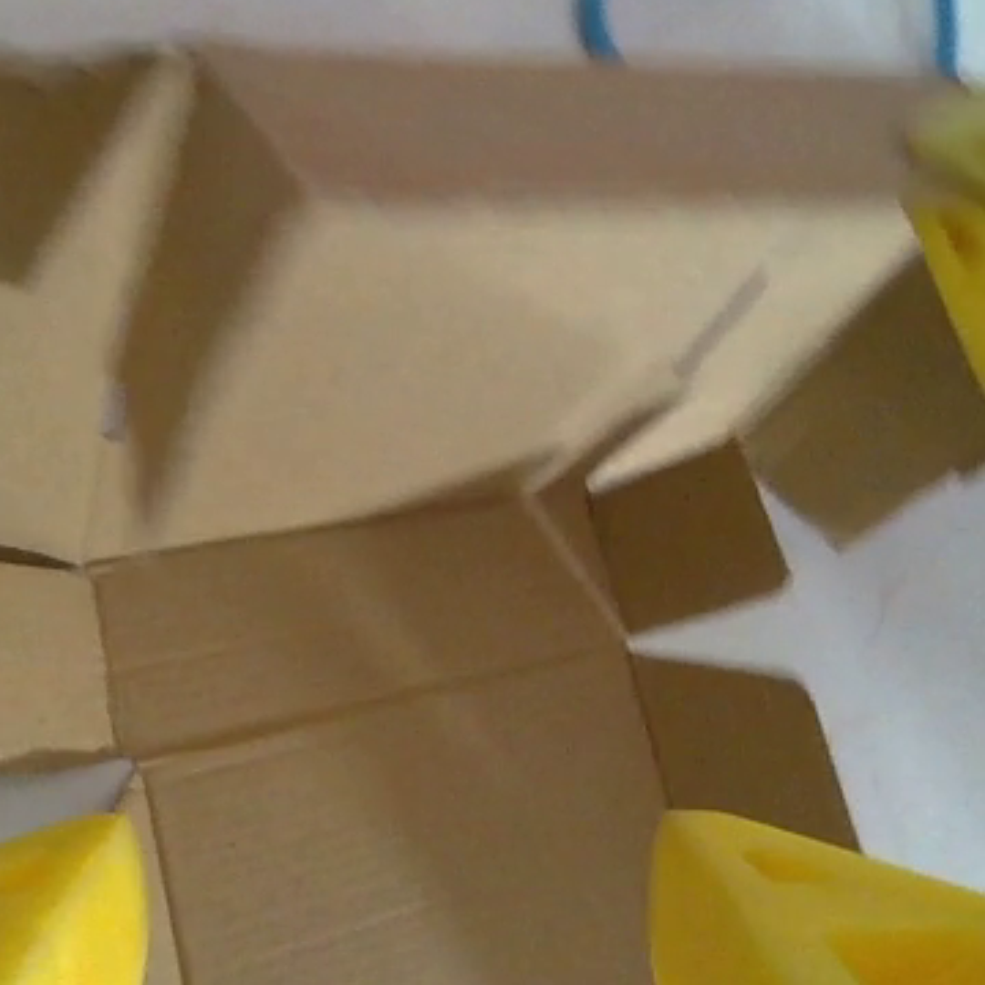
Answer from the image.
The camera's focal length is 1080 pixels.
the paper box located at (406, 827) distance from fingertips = 185 mm
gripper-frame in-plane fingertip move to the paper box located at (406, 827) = right: 4 mm, down: 126 mm
